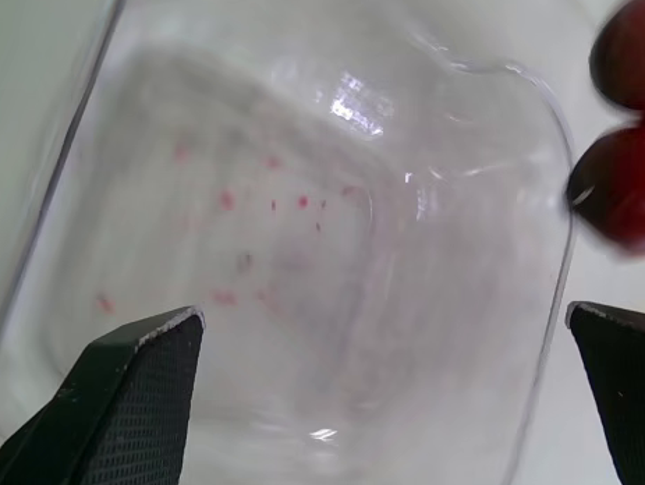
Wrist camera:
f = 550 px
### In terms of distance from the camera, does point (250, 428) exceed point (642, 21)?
yep

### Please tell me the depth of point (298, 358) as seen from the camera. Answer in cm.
20.4 cm

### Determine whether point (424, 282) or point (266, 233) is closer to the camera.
point (266, 233)

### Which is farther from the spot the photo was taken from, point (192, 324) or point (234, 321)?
point (234, 321)

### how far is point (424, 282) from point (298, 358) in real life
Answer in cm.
6.5 cm

